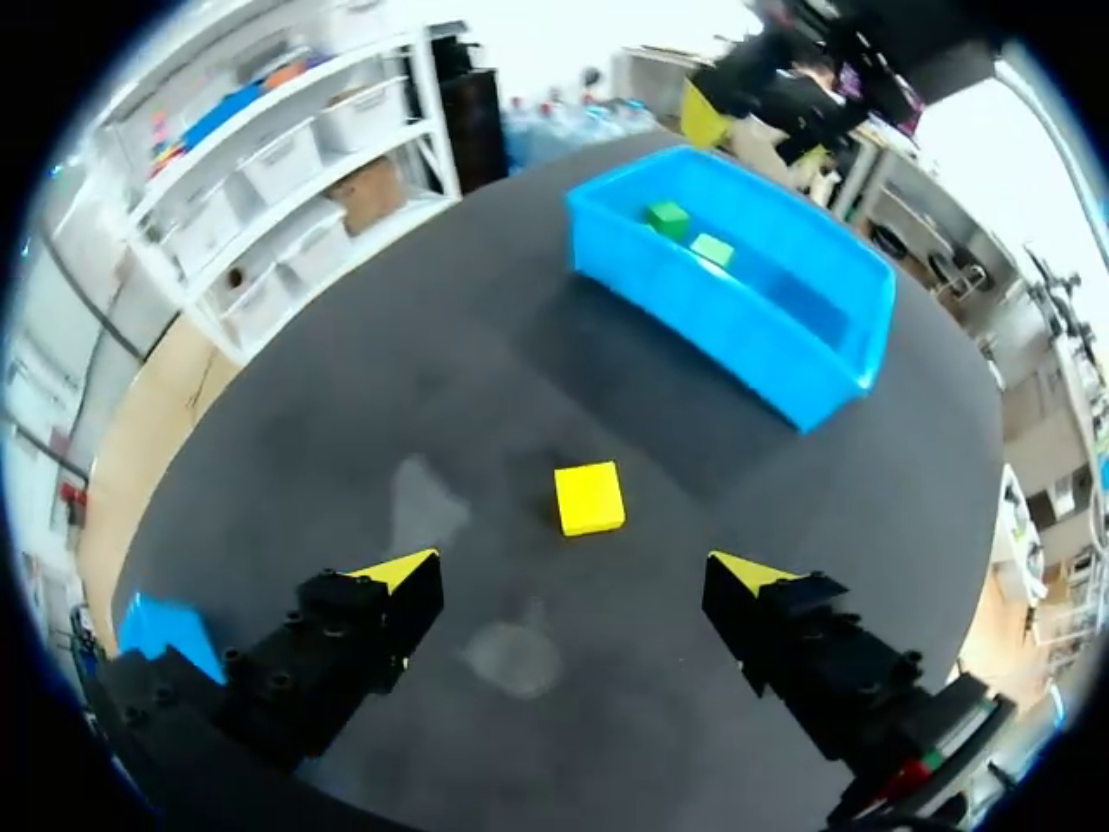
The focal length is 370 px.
Planning a pinch grasp on the adjoining yellow cube at pixel column 591, row 503: how wide is it?
That'd be about 0.030 metres.
